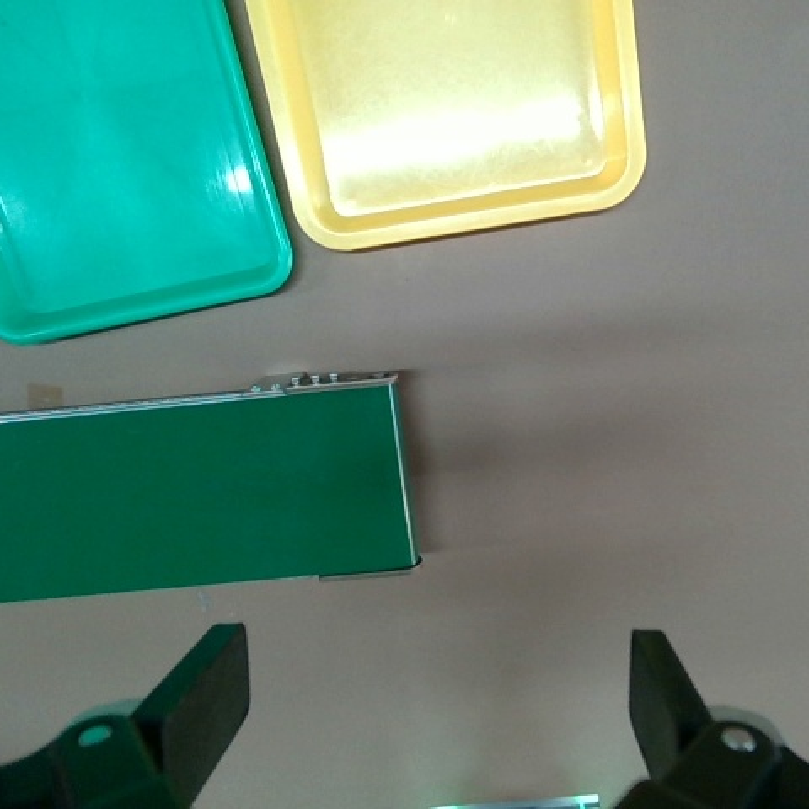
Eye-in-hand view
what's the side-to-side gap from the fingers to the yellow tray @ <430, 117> From here, 3.1 cm to the left.
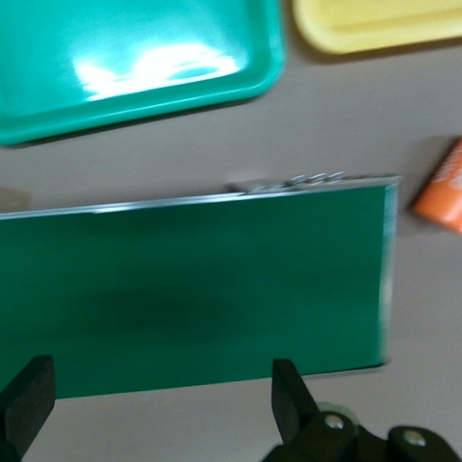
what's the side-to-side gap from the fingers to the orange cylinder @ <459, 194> From here, 24.2 cm to the right.
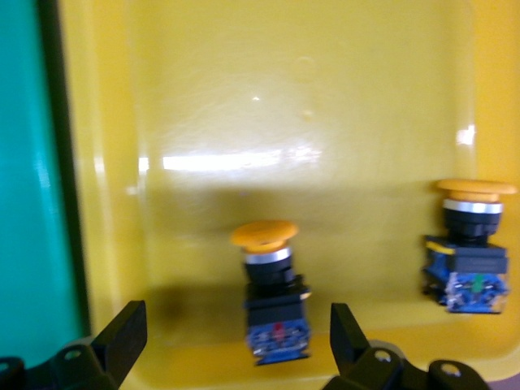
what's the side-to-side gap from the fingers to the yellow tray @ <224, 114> From here, 1.2 cm to the left.
